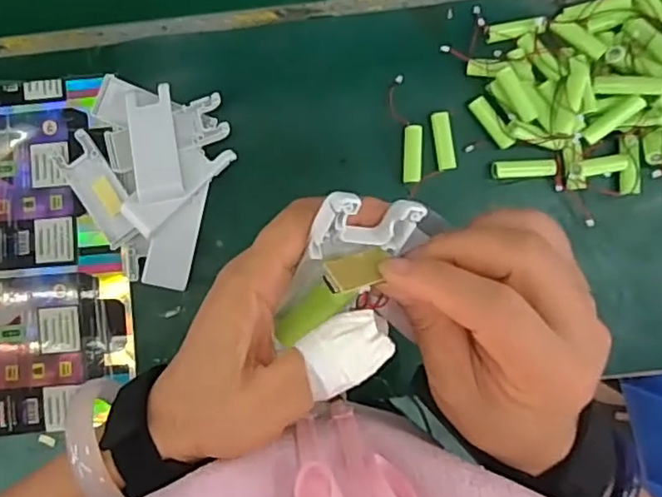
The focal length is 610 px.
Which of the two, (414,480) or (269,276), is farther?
(414,480)

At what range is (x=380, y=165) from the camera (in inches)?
21.49

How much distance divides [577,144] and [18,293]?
1.634 feet

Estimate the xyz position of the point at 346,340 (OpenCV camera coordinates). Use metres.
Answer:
(0.004, 0.032, 0.225)

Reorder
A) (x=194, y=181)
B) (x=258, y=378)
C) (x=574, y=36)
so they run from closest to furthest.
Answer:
(x=258, y=378) → (x=194, y=181) → (x=574, y=36)

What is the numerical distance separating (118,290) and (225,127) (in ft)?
0.56

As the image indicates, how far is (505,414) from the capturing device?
260 mm

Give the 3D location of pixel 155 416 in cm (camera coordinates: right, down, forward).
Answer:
(-7.8, 7.4, 26.1)

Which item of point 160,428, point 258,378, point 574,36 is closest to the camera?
point 258,378

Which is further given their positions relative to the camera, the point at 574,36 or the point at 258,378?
the point at 574,36

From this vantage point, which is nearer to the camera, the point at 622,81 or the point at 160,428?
the point at 160,428

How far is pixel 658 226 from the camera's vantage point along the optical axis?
0.58 meters

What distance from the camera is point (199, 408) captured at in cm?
24.5

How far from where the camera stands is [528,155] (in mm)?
566

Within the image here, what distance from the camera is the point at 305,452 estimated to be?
278mm

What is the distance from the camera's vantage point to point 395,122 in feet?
1.79

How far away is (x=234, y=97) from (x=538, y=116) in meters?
0.25

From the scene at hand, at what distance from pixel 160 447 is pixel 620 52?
479 millimetres

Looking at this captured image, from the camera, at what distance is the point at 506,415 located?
0.26 meters

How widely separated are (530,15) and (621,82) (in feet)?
0.31

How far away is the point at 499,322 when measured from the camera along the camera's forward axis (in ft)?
0.77

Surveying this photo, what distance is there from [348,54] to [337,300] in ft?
1.11

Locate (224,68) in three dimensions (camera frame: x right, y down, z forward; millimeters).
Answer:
(-96, -159, 522)
